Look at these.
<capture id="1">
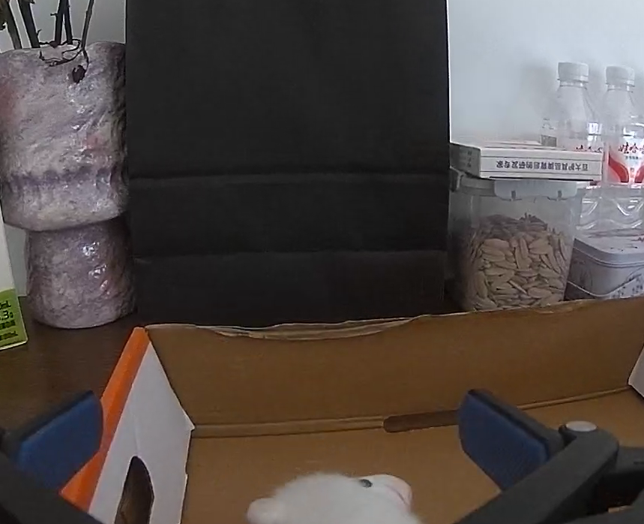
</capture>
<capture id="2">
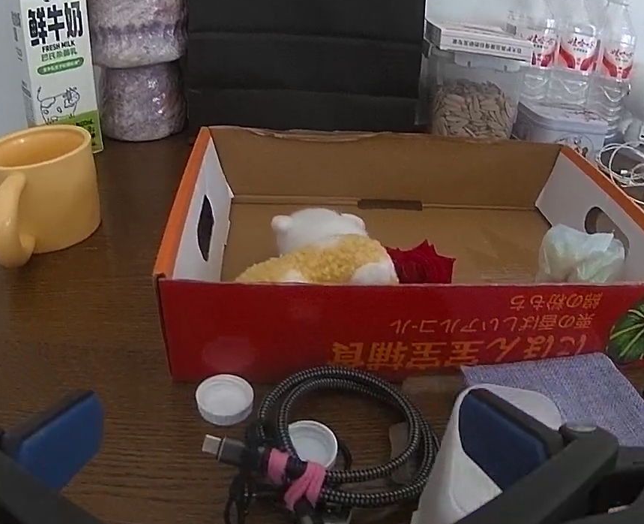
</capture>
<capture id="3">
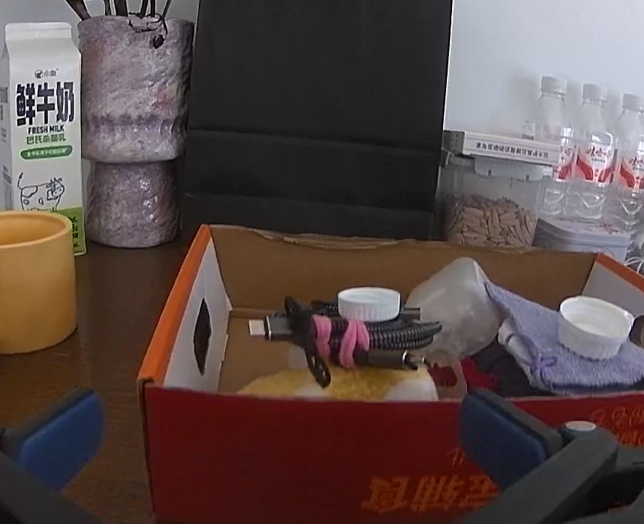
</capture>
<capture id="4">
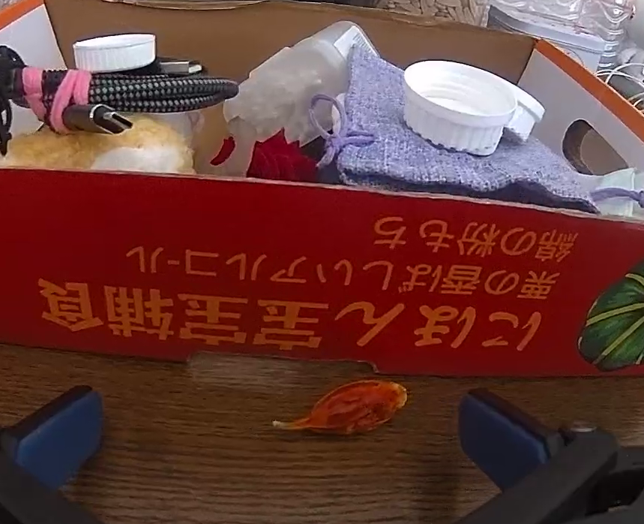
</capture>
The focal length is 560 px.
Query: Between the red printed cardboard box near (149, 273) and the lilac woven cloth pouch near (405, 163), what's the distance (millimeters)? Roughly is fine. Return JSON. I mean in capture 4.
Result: {"estimate_mm": 81}
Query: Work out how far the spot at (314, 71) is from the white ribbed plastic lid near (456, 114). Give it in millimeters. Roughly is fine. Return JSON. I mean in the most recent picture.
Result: {"estimate_mm": 98}
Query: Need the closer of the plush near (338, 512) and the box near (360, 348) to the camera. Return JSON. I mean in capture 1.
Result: {"estimate": "plush"}
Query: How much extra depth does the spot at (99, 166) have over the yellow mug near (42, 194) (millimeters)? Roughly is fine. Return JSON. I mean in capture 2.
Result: {"estimate_mm": 177}
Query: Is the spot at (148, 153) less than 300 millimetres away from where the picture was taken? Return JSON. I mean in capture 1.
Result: {"estimate": false}
